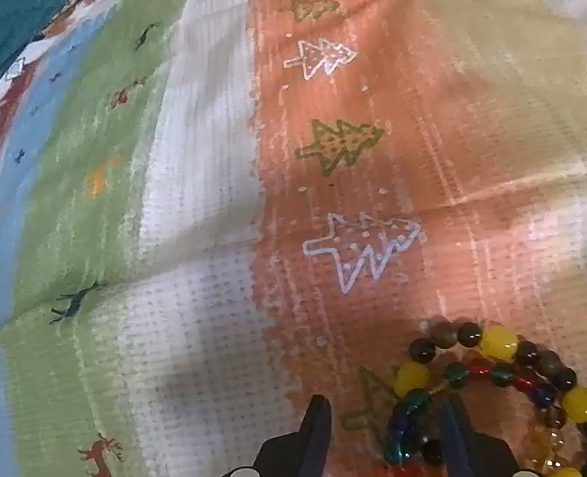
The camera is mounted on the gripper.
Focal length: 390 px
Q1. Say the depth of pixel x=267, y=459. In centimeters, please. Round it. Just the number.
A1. 8

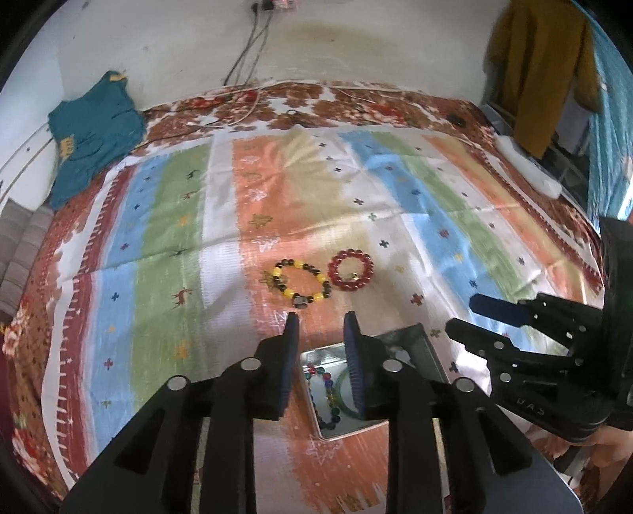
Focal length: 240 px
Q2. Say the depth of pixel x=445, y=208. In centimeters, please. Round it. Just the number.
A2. 49

